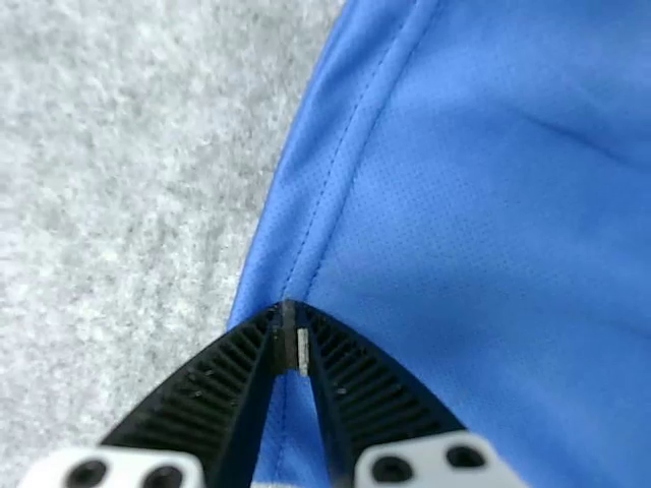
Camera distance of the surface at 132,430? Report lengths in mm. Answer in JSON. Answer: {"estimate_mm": 81}
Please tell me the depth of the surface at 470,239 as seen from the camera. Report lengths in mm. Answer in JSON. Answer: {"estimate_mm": 118}
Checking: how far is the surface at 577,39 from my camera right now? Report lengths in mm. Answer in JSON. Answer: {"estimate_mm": 105}
